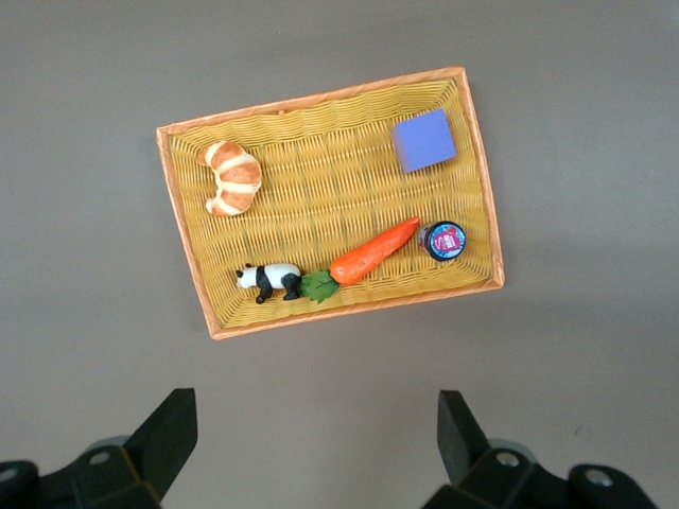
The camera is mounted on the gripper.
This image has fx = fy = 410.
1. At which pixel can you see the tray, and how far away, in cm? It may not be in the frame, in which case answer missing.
(318, 98), 51.0 cm
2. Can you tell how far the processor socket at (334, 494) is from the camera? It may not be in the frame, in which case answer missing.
missing
